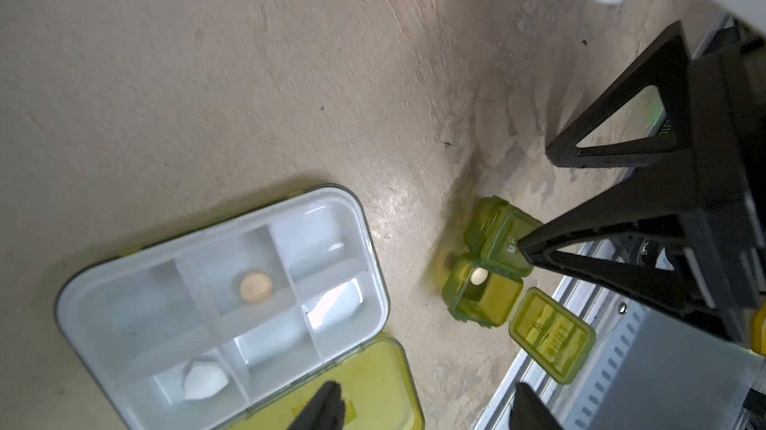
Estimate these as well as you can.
would moving the dark green pillbox at pixel (488, 276) left put more distance between it and the gripper? Write 1 for yes and 0 for no. -> 0
On the screen, which way vertically is the dark green pillbox at pixel (488, 276) from the yellow-green pillbox at pixel (377, 386)? Up or down? -> up
To close up the space between the gripper and the yellow-green pillbox at pixel (377, 386), which way should the gripper move sideways? -> left
would the gripper's fingertips end up beyond the yellow-green pillbox at pixel (377, 386) after going 2 centimetres forward? Write 1 for yes and 0 for no. -> 0
